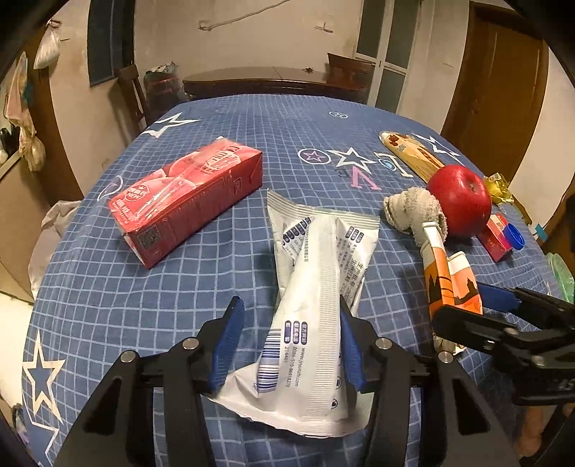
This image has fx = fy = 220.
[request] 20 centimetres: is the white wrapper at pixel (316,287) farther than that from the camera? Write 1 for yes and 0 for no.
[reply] 0
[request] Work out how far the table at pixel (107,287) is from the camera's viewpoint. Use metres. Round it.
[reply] Looks like 0.12 metres.
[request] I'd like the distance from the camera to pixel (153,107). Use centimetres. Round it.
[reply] Its depth is about 137 centimetres.
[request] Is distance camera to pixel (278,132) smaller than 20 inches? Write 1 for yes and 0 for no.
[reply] 1
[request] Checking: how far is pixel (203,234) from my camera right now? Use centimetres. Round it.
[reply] 16 centimetres from the camera.
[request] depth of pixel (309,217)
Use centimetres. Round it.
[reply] Close to 13 centimetres.
